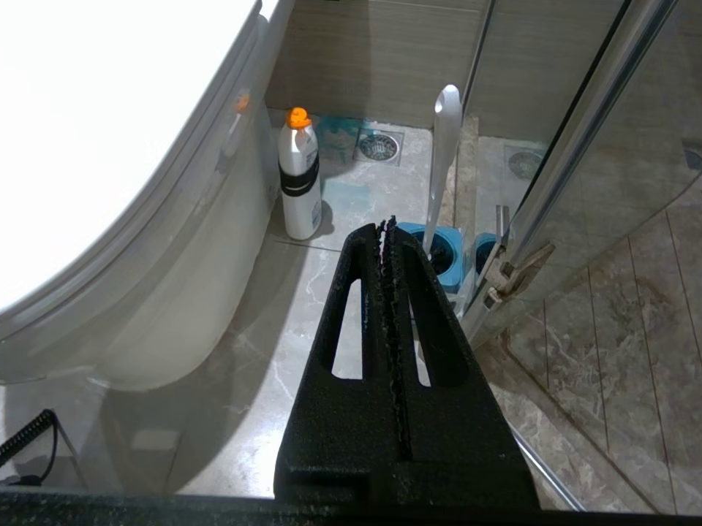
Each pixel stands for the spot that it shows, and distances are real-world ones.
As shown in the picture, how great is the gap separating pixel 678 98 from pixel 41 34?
22.33 inches

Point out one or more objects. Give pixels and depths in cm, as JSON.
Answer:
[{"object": "brush handle", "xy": [445, 160], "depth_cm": 48.8}, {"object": "orange cap", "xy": [299, 119], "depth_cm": 62.6}]

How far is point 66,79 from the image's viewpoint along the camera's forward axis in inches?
16.78

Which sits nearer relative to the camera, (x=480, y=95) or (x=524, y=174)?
(x=524, y=174)

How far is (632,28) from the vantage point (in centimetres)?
26.6

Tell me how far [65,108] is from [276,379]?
1.476 feet

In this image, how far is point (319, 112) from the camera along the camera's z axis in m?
0.999

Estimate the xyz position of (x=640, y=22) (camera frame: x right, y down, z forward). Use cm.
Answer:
(15.7, -13.2, 26.2)

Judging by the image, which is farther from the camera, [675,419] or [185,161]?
[675,419]

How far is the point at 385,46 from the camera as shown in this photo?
2.841 feet

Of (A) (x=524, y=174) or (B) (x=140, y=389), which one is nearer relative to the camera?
(A) (x=524, y=174)

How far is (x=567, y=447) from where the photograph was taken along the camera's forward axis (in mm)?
618

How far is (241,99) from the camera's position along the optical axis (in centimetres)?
48.7

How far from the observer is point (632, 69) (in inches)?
10.98

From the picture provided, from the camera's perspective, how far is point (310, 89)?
3.149ft

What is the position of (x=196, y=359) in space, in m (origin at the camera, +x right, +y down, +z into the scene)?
(-0.236, 0.143, 0.697)

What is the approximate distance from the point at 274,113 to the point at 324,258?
37.4 cm

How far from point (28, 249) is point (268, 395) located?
1.397ft
